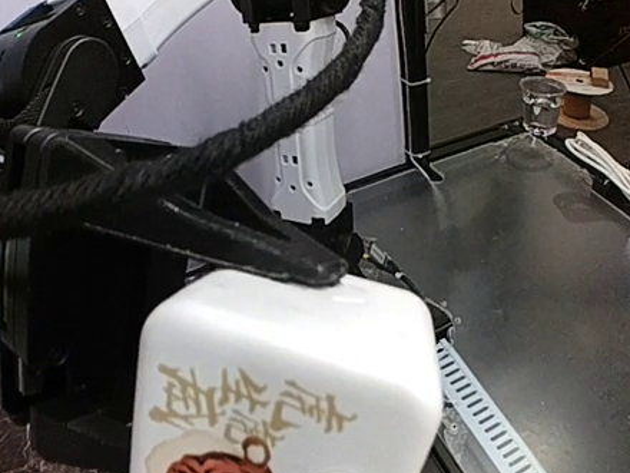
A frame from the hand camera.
- Determine whether pixel (391,78) is positioned at a distance of less than 0.43 m from the camera.
(A) No
(B) Yes
- (A) No
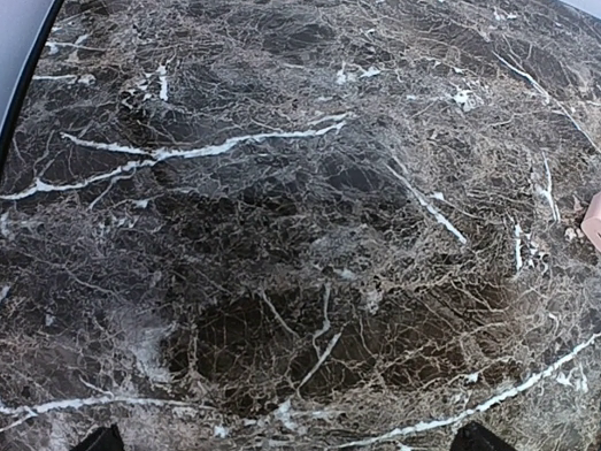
- Determine whether pixel (344,30) is positioned at a distance of less than 0.8 m from the camera.
(A) Yes
(B) No
- (A) Yes
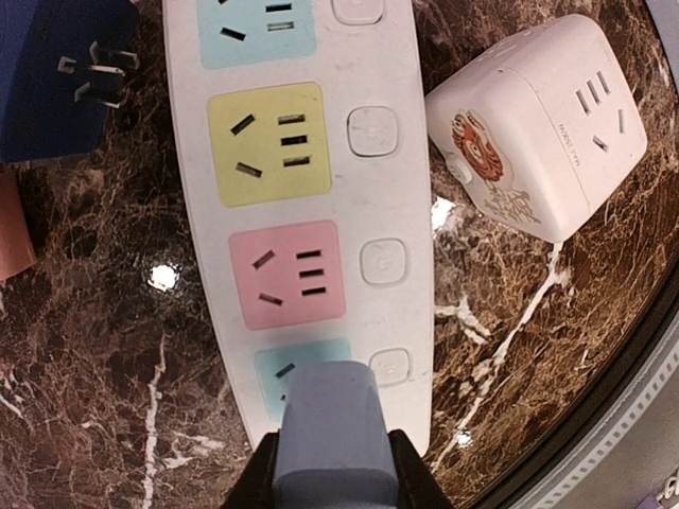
- Determine whether pixel (206,330) is positioned at a distance of less than 0.2 m from the camera.
(A) Yes
(B) No
- (A) Yes
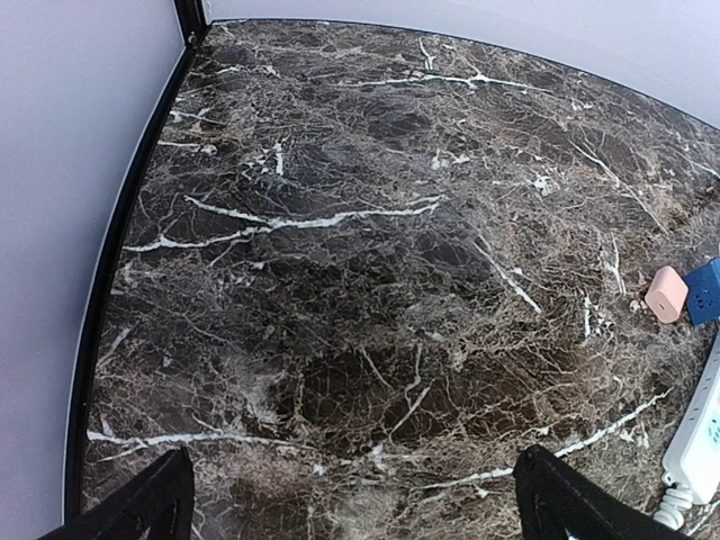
- Determine whether pixel (261,493) is positioned at a distance of less than 0.1 m from the camera.
(A) Yes
(B) No
- (B) No
